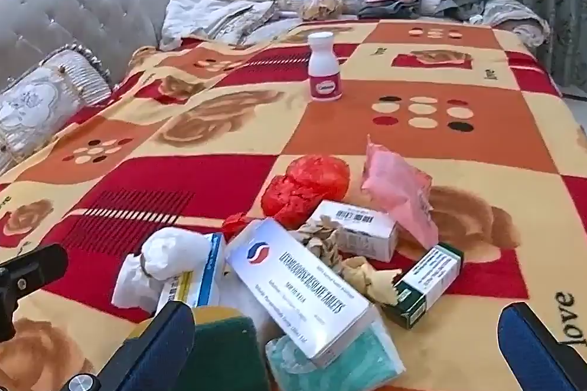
(1) Between the pink plastic packet at pixel (395, 184) and the white carton at pixel (313, 304), what's the distance (m)?
Solution: 0.121
(2) between the white carton at pixel (313, 304) and the white bottle at pixel (323, 65) which is further from camera
Solution: white bottle
(3) How broad is the white carton at pixel (313, 304) (m)?
Solution: 0.044
(4) Tell me the distance between the camera and the pink plastic packet at pixel (395, 184). Use m.
Solution: 0.280
